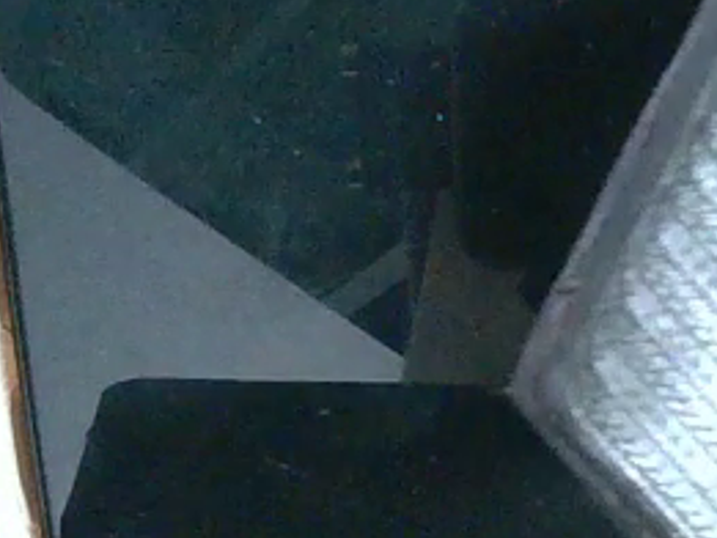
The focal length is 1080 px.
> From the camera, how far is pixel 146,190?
8.3 cm
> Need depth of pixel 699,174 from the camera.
5.5 cm
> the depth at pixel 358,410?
8.5 cm
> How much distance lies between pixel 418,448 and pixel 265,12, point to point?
3.5 cm
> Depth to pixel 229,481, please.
8.8 cm
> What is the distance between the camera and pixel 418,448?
8.4 cm
